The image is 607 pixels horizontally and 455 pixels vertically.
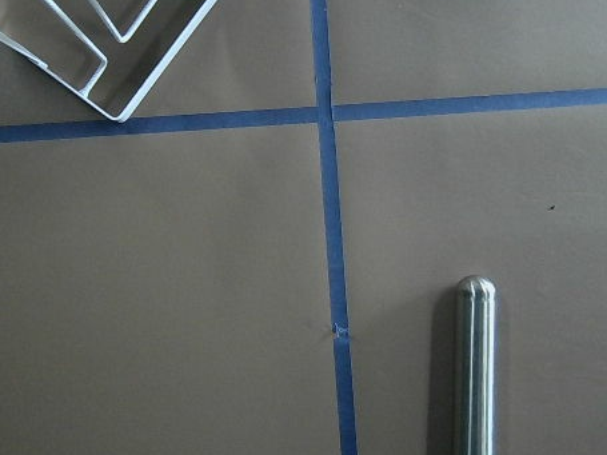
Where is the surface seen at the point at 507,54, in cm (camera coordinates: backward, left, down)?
(-37.8, -12.5, -10.6)

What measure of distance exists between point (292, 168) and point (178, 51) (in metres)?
0.098

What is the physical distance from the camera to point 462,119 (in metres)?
0.378

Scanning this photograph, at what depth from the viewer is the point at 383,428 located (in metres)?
0.384

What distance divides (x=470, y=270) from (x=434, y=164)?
6.8 cm

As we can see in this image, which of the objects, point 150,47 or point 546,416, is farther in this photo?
point 546,416

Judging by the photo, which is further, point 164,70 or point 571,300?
point 571,300

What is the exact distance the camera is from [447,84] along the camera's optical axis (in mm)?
376

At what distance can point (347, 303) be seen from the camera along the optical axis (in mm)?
379

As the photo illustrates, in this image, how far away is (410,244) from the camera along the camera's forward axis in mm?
380

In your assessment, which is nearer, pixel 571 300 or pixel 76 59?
pixel 76 59

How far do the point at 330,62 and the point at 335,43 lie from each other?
0.039ft

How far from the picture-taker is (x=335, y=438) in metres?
0.382

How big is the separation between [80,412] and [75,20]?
0.232m

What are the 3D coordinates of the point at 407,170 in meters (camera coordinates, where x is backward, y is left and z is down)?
(-0.377, -0.063, -0.035)

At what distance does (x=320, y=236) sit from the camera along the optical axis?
0.375 meters

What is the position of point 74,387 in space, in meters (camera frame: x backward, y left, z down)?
(-0.369, 0.136, 0.095)

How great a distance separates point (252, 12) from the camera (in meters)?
0.366

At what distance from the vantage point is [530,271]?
386 mm

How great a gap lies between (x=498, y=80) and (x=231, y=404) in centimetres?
25.4

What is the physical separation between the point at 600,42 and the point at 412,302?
198 mm
